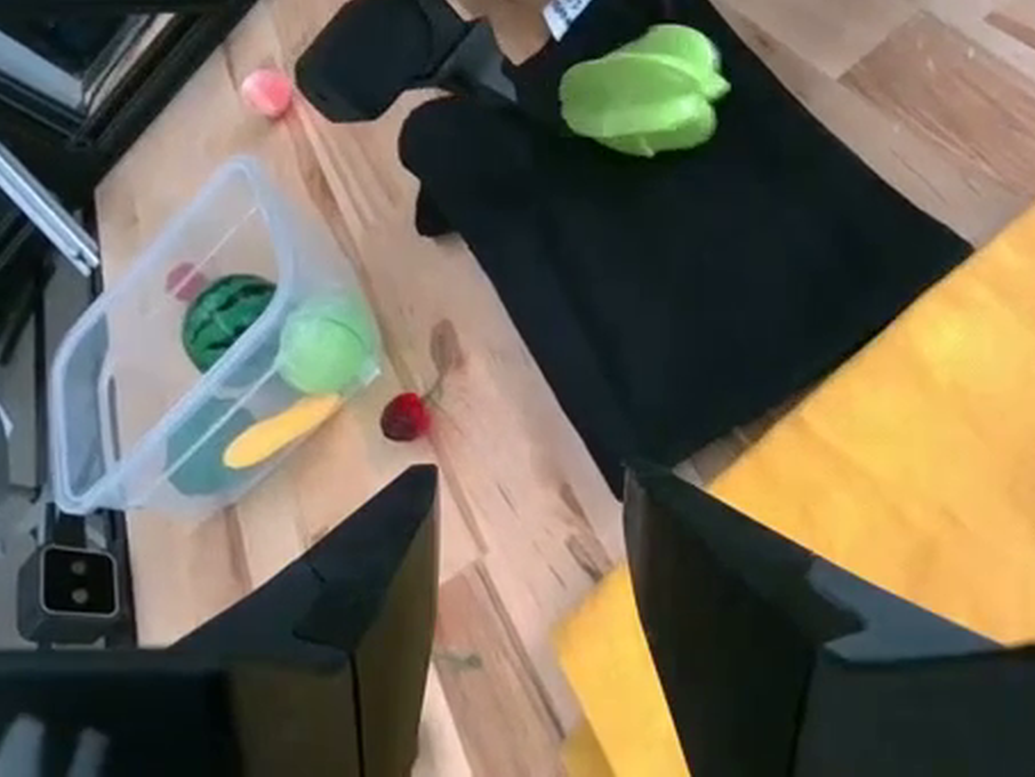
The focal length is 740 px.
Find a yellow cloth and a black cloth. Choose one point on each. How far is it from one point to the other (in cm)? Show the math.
Yellow cloth: pixel (972, 469), depth ≈ 20.9 cm
Black cloth: pixel (702, 270), depth ≈ 28.0 cm
Gap in the image plane ≈ 8.6 cm
Depth gap = 28.0 - 20.9 = 7.1 cm
Straight-line distance = √(gap in the image plane² + depth gap²) = √(8.6² + 7.1²) = 11.2 cm
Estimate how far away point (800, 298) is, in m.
0.25
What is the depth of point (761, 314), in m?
0.26
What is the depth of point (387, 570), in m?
0.07
